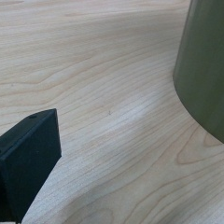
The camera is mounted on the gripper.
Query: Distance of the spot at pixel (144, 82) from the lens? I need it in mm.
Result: Estimated at 185 mm.
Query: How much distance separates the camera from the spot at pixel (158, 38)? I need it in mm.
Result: Looks like 240 mm.
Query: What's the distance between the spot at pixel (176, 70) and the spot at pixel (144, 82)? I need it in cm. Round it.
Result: Somewhere around 3 cm.
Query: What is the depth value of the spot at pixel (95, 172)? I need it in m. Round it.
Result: 0.13 m, roughly.
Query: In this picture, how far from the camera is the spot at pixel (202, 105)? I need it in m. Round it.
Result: About 0.15 m.
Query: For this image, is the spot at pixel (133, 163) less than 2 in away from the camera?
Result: no
